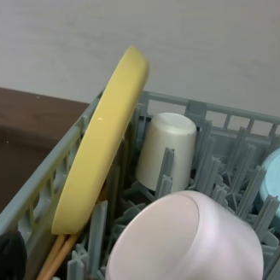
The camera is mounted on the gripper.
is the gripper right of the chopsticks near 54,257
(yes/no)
Yes
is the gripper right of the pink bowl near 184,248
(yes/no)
No
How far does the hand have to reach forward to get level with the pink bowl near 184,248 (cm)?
5.8 centimetres
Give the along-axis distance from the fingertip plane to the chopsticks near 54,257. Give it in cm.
11.1 centimetres
